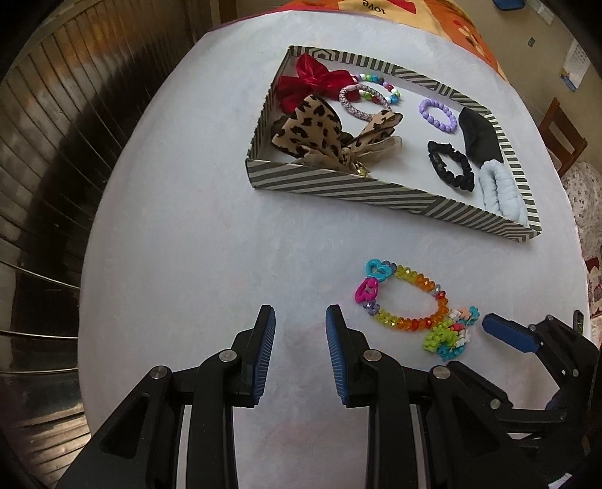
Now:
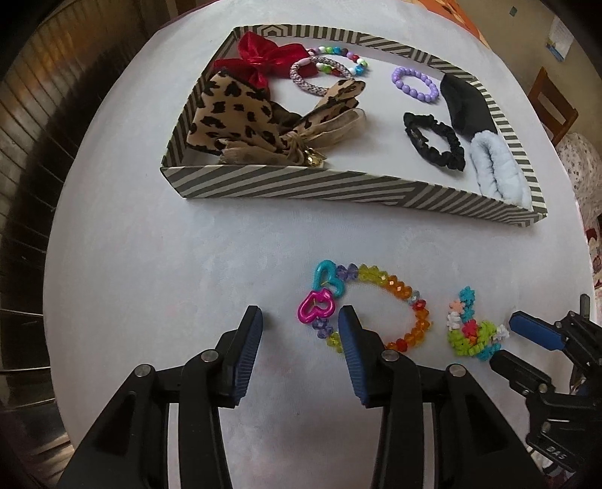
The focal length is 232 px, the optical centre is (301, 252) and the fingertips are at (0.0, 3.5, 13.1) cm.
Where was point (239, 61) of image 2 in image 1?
[297, 80]
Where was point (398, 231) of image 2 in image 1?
[420, 235]
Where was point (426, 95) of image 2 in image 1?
[446, 126]
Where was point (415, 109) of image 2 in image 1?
[437, 138]
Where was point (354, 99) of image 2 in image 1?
[393, 128]
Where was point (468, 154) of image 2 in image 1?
[478, 178]
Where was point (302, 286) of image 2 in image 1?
[352, 270]
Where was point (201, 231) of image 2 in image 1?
[269, 217]
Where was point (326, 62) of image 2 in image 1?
[368, 90]
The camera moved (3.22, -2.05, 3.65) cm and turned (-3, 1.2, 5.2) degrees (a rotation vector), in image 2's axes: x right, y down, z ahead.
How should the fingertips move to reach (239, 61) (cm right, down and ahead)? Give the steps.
Same point in image 1: (297, 80)
Lens distortion: too large to triangulate
Estimated depth: about 14.6 cm
Right of the camera: about -5.4 cm
Down from the camera: about -16.7 cm
Offset = (right, down, depth) - fingertips = (-5.4, -16.7, 14.6) - (0.0, 3.5, 13.1) = (-5.4, -20.2, 1.5) cm
Between the fingers? no
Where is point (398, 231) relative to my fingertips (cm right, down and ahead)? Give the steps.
Same point in image 1: (420, 235)
Lens distortion: too large to triangulate
Estimated depth: about 14.6 cm
Right of the camera: about 6.5 cm
Down from the camera: about -1.4 cm
Offset = (right, down, depth) - fingertips = (6.5, -1.4, 14.6) - (0.0, 3.5, 13.1) = (6.5, -4.9, 1.5) cm
Between the fingers? no
